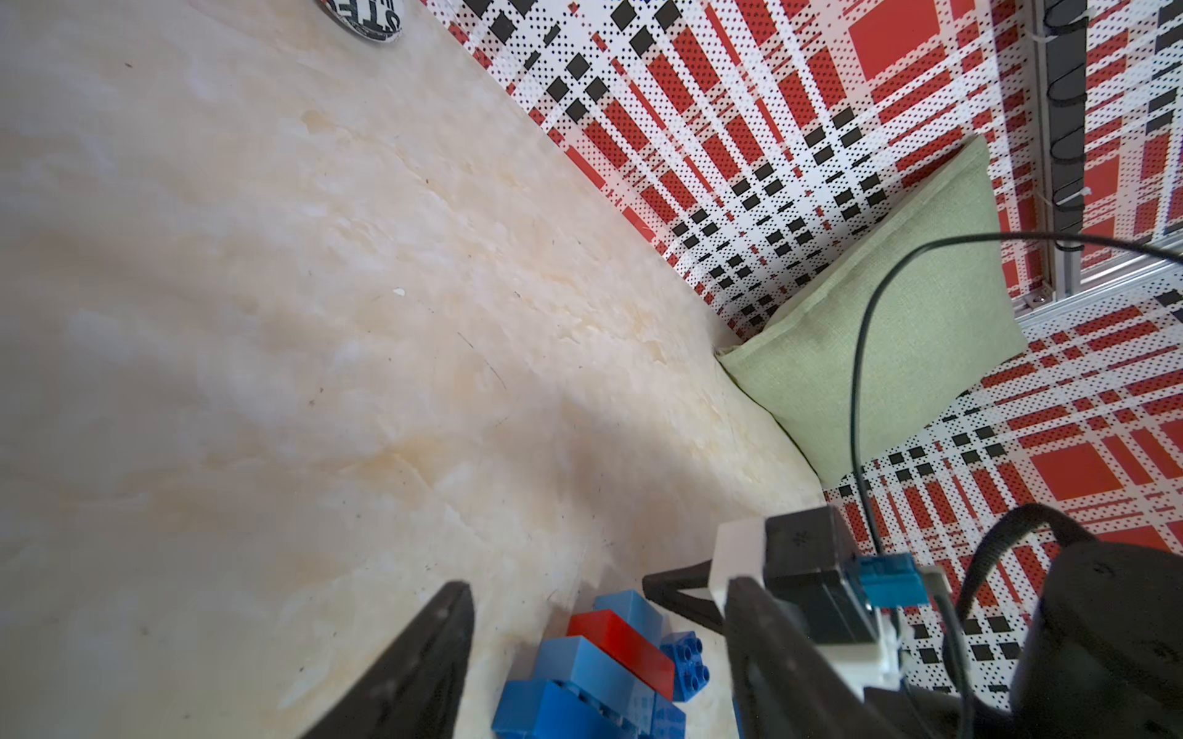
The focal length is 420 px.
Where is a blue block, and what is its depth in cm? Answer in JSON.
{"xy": [626, 604], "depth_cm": 25.1}
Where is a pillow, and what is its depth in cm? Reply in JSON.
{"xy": [946, 332], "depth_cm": 58.2}
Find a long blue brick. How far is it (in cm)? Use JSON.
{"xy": [540, 712], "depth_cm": 18.4}
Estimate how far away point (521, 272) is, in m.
0.349
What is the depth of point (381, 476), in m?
0.201
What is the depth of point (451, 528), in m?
0.217
